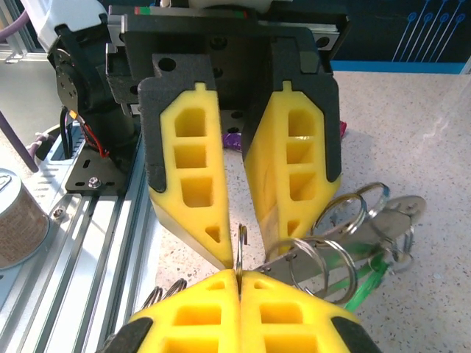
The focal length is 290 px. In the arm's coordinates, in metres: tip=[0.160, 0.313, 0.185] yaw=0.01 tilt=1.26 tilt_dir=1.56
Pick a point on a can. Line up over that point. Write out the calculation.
Can: at (23, 220)
Spot straight below the gripper: below the picture
Offset right in the picture ≈ -0.187 m
Offset up in the picture ≈ 0.117 m
Picture right, in the arm's axes = (cos(yaw), sin(yaw)) = (cos(0.01), sin(0.01)) = (1.000, 0.010)
Picture up, in the arm's axes = (-sin(yaw), cos(yaw)) = (-0.010, 1.000)
Move = offset right · picture right + offset up · picture up = -0.187 · (1.000, 0.010) + 0.117 · (-0.010, 1.000) = (-0.188, 0.115) m
Goal = tip + move = (0.160, 0.313) + (-0.188, 0.115) = (-0.028, 0.428) m
Length of the move = √((-0.188)² + 0.115²) = 0.220 m
Lined up already (within 0.02 m)? 0.220 ≥ 0.02, so no
